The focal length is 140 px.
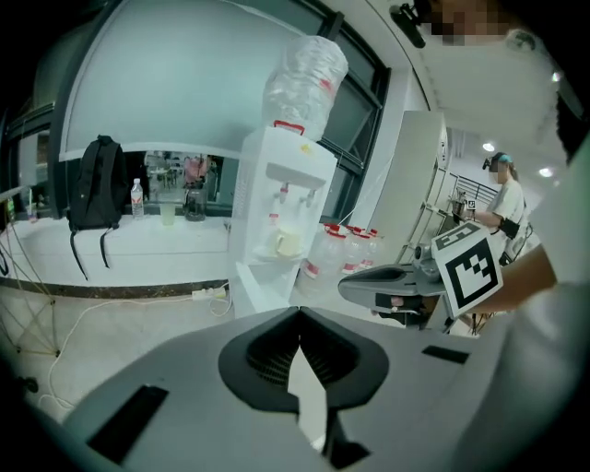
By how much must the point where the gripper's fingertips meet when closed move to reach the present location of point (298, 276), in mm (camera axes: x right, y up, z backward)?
(6, -247, -926)

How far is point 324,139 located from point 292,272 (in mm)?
1063

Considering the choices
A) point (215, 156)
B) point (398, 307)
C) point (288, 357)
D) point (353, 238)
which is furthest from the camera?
point (353, 238)

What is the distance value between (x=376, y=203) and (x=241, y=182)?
4.441 feet

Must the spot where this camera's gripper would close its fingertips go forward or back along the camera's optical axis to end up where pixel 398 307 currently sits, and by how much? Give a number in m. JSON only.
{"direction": "forward", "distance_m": 0.024}

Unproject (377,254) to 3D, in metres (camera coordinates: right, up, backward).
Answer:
(0.781, -0.176, -1.230)

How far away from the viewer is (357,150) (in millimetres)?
1408

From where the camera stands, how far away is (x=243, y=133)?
777mm

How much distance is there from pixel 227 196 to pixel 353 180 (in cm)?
136.7

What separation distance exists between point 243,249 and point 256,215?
0.420 ft

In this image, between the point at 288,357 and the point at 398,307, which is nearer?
the point at 288,357

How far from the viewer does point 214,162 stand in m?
0.817

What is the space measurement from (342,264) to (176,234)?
1.009 m

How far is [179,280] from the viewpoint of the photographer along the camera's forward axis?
609 millimetres

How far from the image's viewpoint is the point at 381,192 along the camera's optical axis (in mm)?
1285

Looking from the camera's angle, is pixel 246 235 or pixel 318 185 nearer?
pixel 246 235

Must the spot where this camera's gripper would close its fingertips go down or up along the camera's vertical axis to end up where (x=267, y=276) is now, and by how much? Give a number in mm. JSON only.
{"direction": "down", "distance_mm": 152}

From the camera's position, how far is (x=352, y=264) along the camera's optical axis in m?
1.052

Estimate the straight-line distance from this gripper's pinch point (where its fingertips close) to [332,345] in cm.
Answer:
4.5

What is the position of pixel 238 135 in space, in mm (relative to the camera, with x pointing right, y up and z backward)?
(-385, 675, -766)

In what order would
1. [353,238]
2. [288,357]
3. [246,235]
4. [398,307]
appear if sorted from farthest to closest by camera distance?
[353,238] → [246,235] → [398,307] → [288,357]

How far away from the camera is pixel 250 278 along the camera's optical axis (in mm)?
425

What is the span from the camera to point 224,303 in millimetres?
704

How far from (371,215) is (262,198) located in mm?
1337

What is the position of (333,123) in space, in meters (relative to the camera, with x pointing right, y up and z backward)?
(0.353, 1.092, -1.097)

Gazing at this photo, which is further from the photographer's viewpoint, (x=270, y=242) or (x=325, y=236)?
(x=325, y=236)

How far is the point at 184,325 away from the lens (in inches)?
19.87
